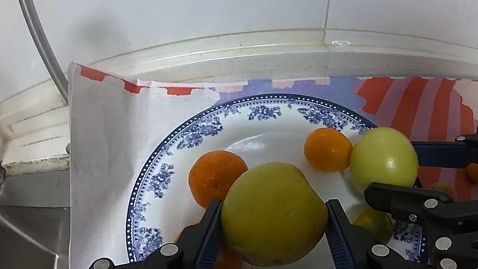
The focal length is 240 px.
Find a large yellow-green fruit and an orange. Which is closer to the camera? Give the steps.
Large yellow-green fruit: at (273, 217), depth ≈ 8.9 cm
Orange: at (326, 148), depth ≈ 16.8 cm
Compare the depths: 8.9 < 16.8
Closer: large yellow-green fruit
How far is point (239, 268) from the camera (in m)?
0.128
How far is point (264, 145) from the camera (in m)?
0.197
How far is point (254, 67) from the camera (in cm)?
23.0
